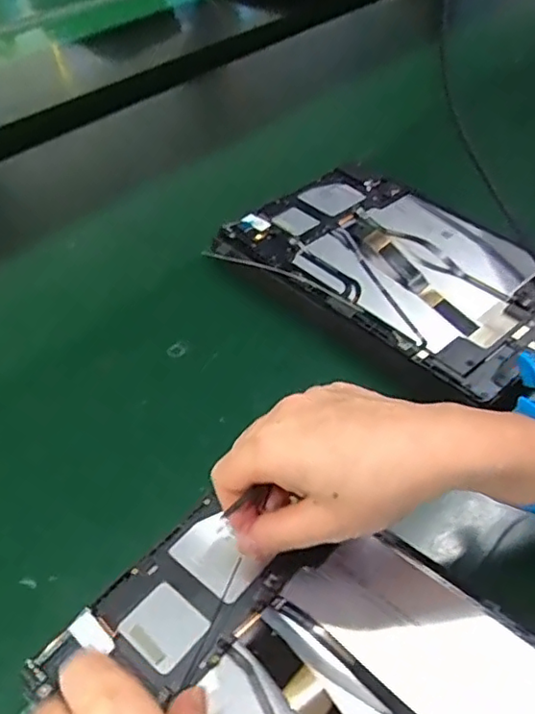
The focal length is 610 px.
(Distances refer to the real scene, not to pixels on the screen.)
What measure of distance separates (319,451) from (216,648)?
10.0 centimetres

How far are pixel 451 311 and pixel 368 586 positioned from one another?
195mm

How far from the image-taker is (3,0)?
1035mm

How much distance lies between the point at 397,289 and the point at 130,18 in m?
1.031

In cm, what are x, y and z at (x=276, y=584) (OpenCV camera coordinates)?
(0.4, 10.3, 27.1)

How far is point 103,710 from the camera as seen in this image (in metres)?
0.164

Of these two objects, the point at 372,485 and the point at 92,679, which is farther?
the point at 372,485

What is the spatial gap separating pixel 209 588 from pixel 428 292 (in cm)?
24.4

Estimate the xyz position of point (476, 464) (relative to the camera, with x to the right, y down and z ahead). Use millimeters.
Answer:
(78, 40, 223)

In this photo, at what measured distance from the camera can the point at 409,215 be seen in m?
0.479

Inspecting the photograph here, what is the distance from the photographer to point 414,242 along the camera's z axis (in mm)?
431

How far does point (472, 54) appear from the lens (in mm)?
1353

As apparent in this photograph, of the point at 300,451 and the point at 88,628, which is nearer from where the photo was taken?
the point at 300,451

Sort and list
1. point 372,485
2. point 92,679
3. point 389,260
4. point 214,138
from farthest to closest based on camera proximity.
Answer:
point 214,138 → point 389,260 → point 372,485 → point 92,679

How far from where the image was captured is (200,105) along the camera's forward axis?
42.66 inches

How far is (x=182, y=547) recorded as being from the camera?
0.934 ft

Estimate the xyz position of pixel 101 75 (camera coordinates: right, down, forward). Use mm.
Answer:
(-336, -572, 1294)

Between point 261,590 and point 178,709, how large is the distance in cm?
7.1

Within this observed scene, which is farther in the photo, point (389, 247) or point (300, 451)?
point (389, 247)

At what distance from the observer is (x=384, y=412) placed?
0.781ft

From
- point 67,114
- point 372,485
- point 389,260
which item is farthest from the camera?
point 67,114

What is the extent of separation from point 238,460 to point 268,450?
0.017 m

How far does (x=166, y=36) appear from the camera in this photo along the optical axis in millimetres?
1229
